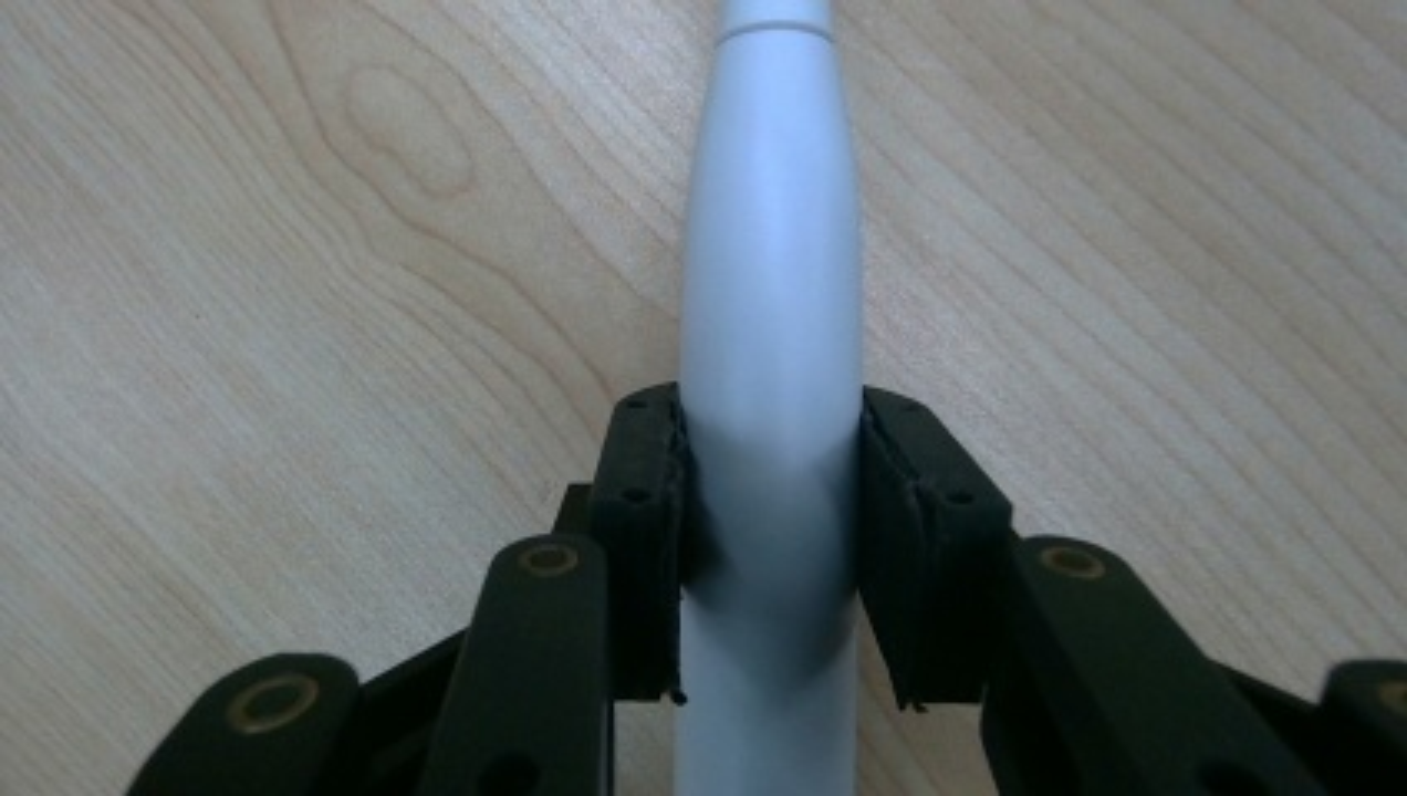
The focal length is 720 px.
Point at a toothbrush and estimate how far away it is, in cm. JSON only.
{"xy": [768, 336], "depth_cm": 8.2}
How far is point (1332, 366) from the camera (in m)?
0.108
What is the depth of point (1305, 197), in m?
0.107
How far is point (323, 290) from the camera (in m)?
0.112
